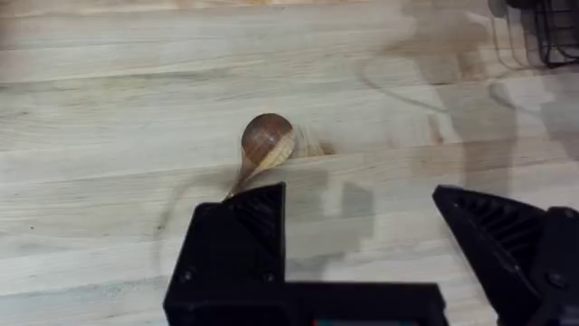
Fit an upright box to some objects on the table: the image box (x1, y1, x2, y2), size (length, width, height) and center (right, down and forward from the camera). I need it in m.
brown wooden spoon: [226, 113, 295, 198]; [0.120, 0.068, 0.024]; [-0.049, -0.016, 0.451] m

